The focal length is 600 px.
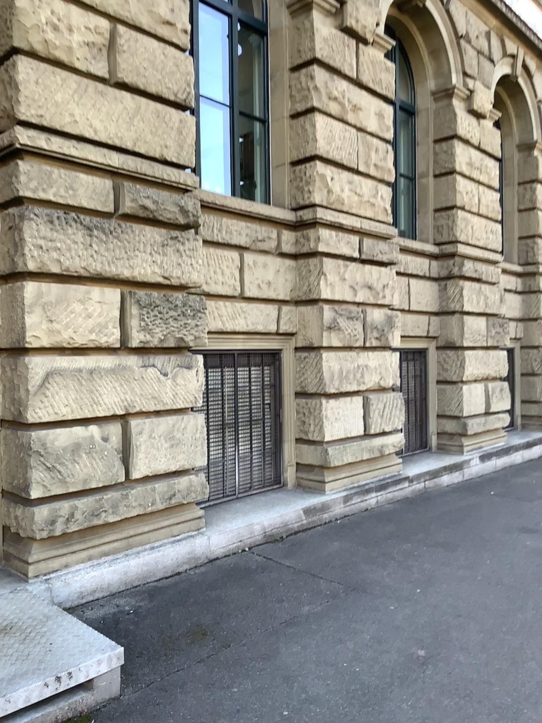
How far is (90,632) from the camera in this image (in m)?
3.11

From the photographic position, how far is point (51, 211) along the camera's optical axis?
416 cm

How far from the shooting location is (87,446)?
431 cm

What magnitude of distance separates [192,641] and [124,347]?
6.90 ft

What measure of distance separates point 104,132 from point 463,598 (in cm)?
421

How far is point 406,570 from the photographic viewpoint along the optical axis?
14.9 feet

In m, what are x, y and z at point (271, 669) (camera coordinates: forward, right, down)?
(3.19, 0.01, 1.68)

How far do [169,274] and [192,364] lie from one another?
766 mm

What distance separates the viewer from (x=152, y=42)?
15.9ft

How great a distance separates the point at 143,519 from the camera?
4.62 meters

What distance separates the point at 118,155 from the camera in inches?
180

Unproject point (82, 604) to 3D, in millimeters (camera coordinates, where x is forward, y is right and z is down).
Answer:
(3971, -1248, 1665)

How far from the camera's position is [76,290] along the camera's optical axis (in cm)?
424

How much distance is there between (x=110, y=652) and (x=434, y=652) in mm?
1776

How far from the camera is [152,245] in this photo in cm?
476

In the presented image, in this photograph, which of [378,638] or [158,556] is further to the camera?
[158,556]

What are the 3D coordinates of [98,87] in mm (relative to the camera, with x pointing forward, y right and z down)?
(4473, -1279, -1989)

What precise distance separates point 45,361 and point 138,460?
107cm

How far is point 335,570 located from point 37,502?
2.24 metres
